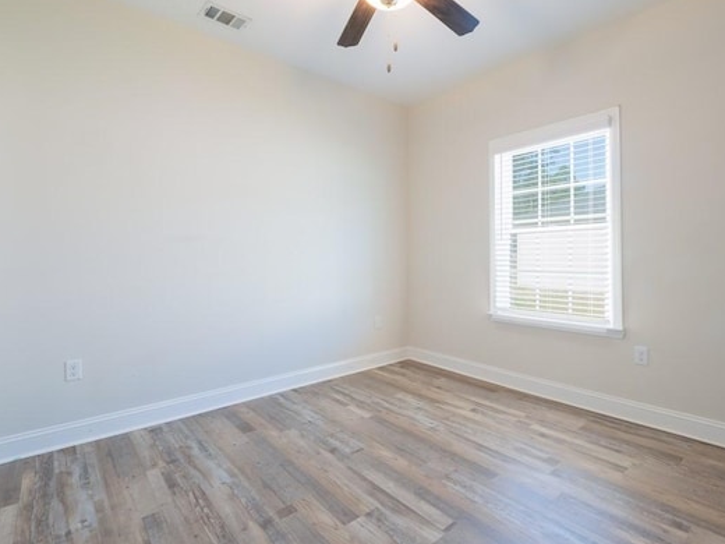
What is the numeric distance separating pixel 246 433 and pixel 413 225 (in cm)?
258

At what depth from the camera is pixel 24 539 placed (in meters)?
1.63

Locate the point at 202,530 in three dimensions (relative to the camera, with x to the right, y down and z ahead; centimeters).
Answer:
(-65, 106, 165)

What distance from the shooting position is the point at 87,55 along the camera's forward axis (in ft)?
7.81

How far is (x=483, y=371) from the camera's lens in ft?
11.4

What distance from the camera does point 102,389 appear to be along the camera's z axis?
2510 mm

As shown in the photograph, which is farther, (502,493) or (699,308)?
(699,308)

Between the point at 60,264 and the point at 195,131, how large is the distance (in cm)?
122

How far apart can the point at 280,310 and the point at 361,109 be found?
2119 mm

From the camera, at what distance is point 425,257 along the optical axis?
4.02 metres

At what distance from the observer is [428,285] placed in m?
3.99

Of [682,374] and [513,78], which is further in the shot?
[513,78]

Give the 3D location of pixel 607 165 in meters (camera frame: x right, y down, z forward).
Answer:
(1.74, -0.76, 2.64)

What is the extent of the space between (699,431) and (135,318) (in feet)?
11.8

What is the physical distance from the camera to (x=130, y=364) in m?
2.61

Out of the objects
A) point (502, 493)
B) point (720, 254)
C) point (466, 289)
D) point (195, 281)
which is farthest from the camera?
point (466, 289)

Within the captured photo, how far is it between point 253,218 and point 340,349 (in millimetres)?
1466

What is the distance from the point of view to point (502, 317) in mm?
3296

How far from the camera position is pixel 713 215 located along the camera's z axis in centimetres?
221

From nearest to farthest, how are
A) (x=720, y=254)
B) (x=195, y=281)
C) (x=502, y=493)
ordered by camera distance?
(x=502, y=493) < (x=720, y=254) < (x=195, y=281)

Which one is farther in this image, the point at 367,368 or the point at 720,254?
the point at 367,368

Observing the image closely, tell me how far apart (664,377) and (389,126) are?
10.5 feet

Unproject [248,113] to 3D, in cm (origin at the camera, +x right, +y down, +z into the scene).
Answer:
(-90, -127, 303)
